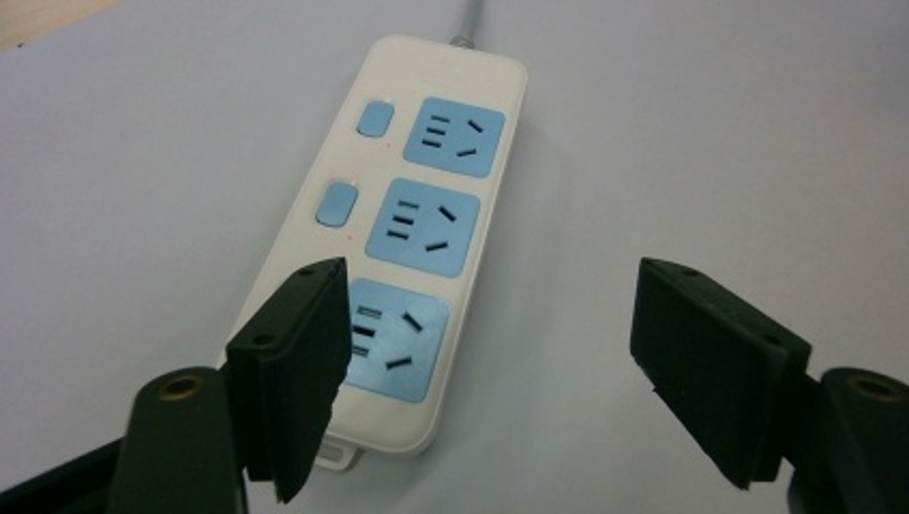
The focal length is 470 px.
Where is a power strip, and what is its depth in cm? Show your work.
Location: (395, 198)
Edge pixels: (283, 227), (474, 277)
Size in the image = √((474 − 283)² + (277 − 227)²) = 197 px
Actual size ≈ 7.0 cm
Distance from the camera = focal length × actual size / size in the image = 470 × 7.0 / 197 = 16.7 cm
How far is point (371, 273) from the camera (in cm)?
15.7
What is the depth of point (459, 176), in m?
0.17
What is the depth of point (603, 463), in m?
0.16
